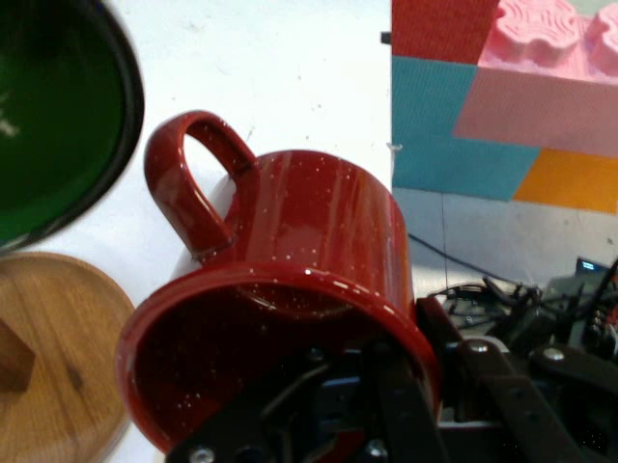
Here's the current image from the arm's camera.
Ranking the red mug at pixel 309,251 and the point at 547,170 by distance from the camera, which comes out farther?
The point at 547,170
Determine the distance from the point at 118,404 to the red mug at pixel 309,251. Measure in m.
About 0.236 m
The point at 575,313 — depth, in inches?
About 26.1 in
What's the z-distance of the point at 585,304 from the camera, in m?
About 0.653 m
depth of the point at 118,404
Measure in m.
About 0.329 m
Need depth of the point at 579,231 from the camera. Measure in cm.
About 110.1 cm
